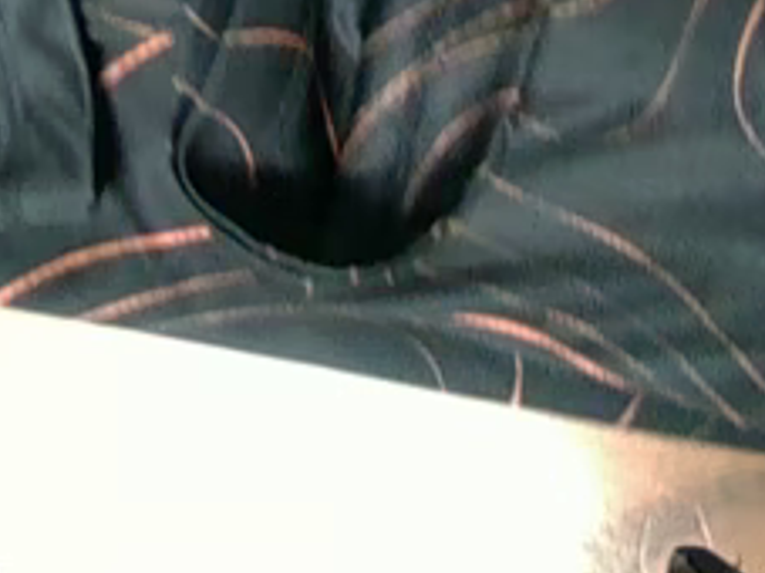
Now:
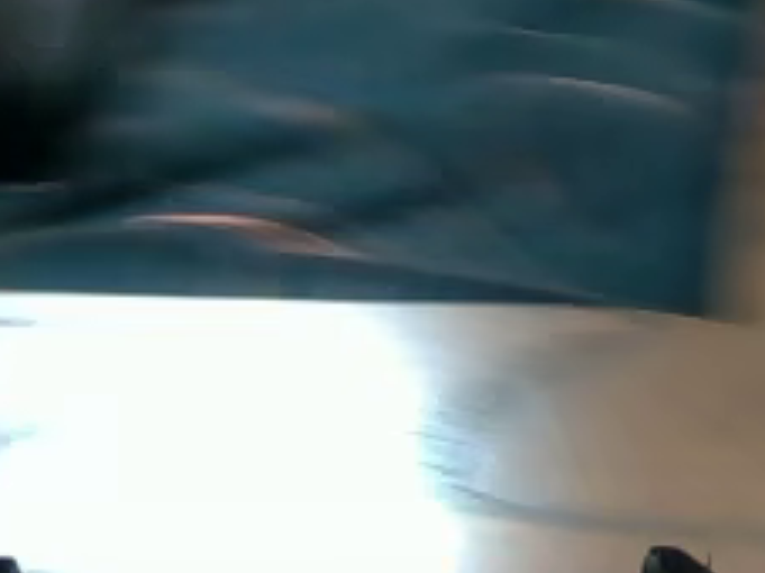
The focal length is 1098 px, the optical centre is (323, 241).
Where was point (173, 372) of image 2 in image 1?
[355, 455]
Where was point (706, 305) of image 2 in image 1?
out of view
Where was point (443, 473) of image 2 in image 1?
out of view
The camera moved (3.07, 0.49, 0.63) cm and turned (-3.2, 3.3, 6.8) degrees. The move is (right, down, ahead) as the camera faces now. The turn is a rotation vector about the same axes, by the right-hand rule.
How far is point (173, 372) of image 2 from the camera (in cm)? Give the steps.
Match in image 1: (355, 455)
Lens distortion: small
Corrected for the turn = (355, 455) rotated by (3.2, -3.3, -6.8) degrees = (313, 390)
Parallax in x = 313 − 173 = 140 px
Pixels from centre = 313 − 323 = -10 px
Depth = (focal length × move right − pixels from centre × move ahead) / parallax = (1098 × 3.07 − (-10) × 0.63) / 140 = (3370.86 − (-6.3)) / 140 = 3377.16 / 140 = 24.1 cm
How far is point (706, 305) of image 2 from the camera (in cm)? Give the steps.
Match in image 1: out of view, so can't triangulate
Estimated depth ≈ 22.7 cm
